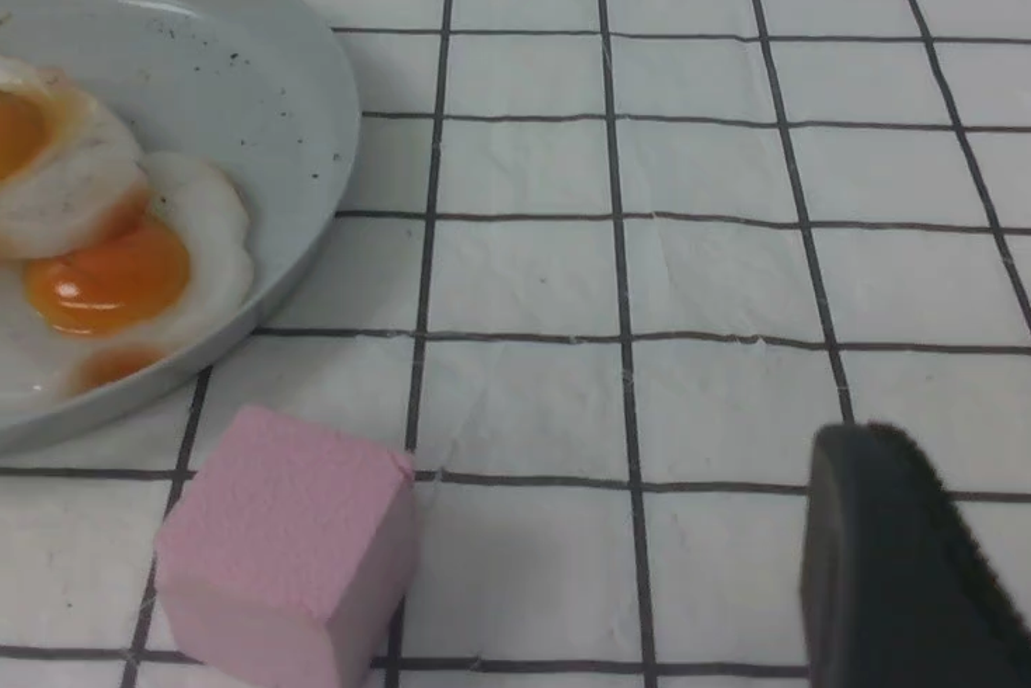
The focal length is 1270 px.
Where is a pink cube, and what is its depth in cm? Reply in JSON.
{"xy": [288, 534], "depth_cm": 21.8}
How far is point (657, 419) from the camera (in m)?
0.277
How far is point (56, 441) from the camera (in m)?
0.271
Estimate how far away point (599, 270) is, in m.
0.310
